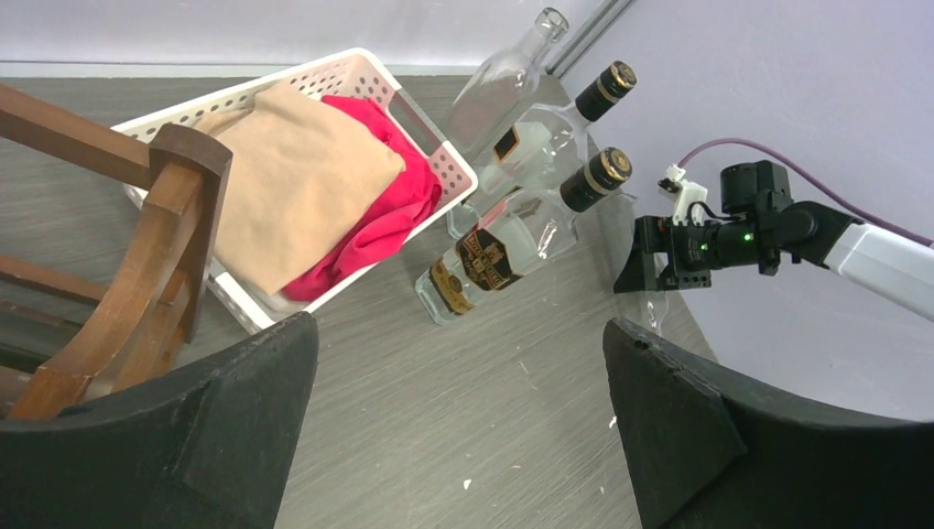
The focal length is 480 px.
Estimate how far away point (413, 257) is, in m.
0.561
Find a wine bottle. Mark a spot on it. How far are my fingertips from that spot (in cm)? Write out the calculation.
Where the fingertips would meet: at (458, 324), depth ~ 14.9 cm
Wine bottle: at (503, 82), depth ~ 47.2 cm
Forward = object depth - fingertip depth = 47.2 - 14.9 = 32.3 cm
Right of the fingertips ~ 4.0 cm
Down from the fingertips ~ -20.2 cm
Distance = sqrt(forward**2 + right**2 + down**2) = sqrt(32.3**2 + 4.0**2 + (-20.2)**2) = 38.3 cm
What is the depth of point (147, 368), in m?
0.274
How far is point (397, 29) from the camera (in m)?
0.632
